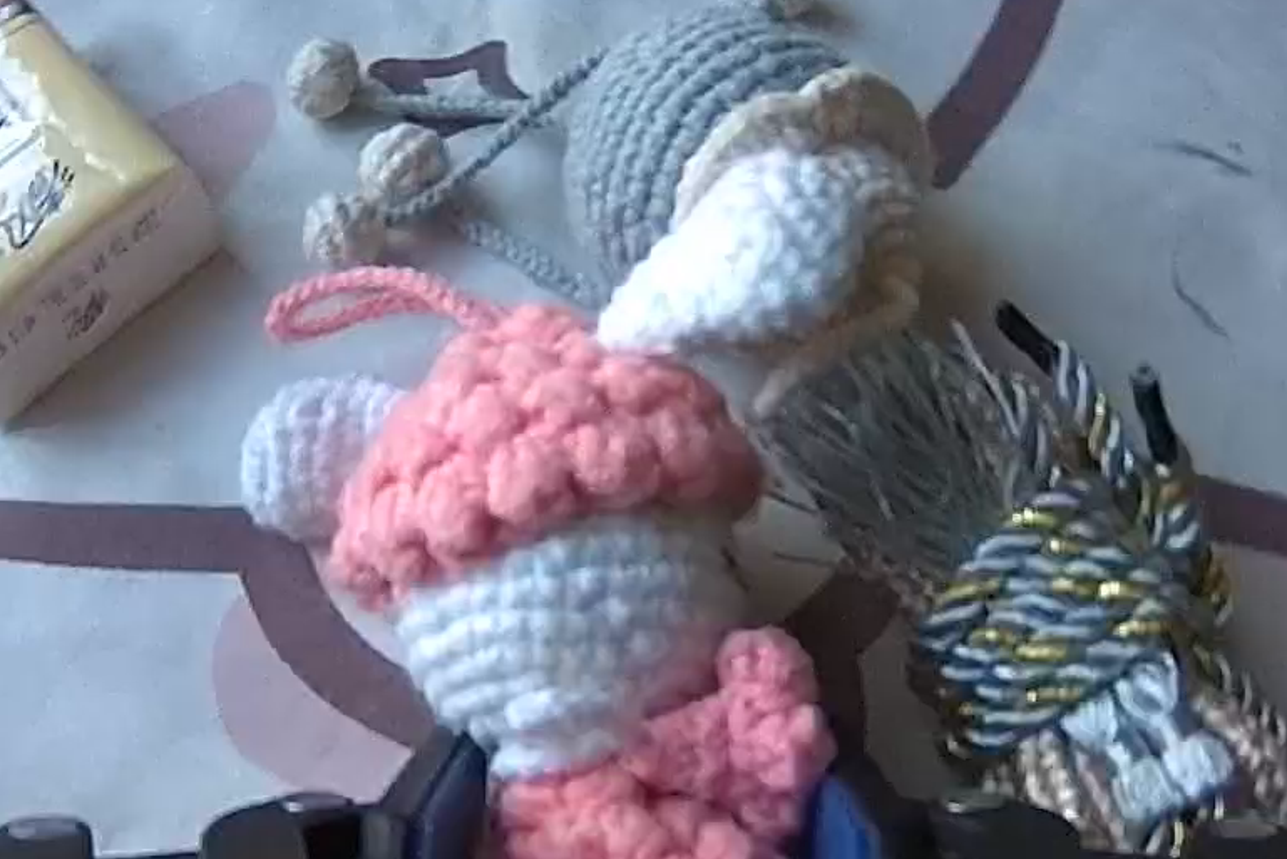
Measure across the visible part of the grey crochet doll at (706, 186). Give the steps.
Actual span ≈ 9.9 cm
Opposite edges: (328, 267), (928, 140)
Span in the image = √((928 - 328)² + (267 - 140)²) = 613 px
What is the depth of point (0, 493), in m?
0.193
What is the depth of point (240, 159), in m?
0.220
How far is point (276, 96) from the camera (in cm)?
22.7
